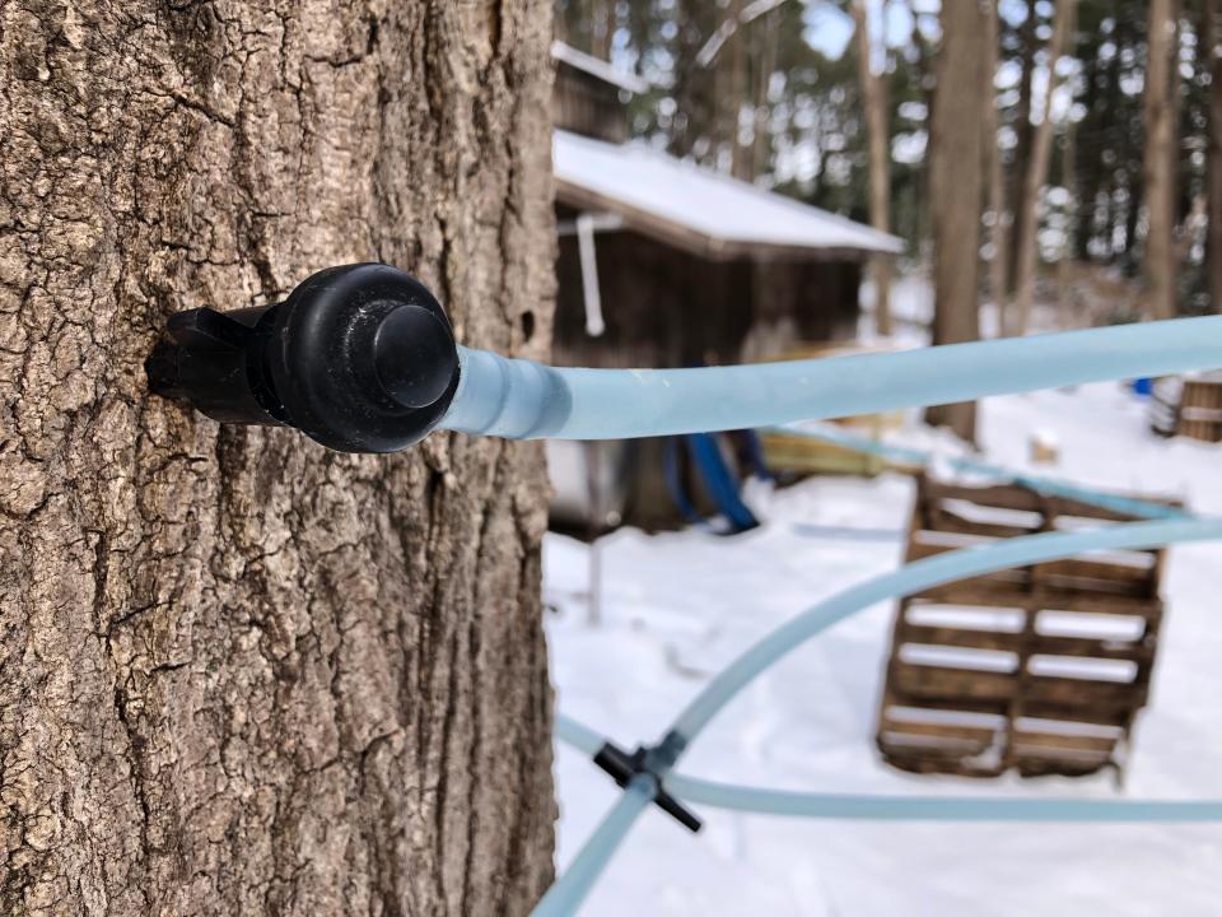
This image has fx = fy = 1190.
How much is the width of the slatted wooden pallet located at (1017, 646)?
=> The slatted wooden pallet located at (1017, 646) is approximately 1.01 metres in width.
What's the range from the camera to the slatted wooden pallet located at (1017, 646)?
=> The z-distance from the camera to the slatted wooden pallet located at (1017, 646) is 4.55 metres.
